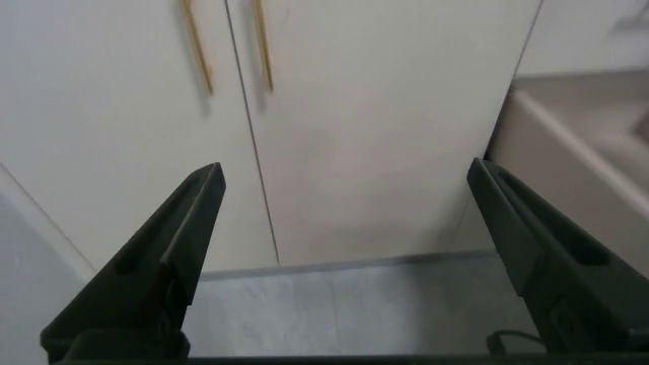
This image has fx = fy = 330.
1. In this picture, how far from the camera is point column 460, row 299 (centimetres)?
Depth: 79.4 centimetres.
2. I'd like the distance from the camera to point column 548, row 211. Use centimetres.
9.1 centimetres from the camera.
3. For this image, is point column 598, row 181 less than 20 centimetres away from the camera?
No
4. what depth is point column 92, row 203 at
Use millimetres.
Maybe 553 millimetres.
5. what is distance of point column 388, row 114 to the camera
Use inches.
19.9 inches.
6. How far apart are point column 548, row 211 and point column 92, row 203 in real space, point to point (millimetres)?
About 653 millimetres.
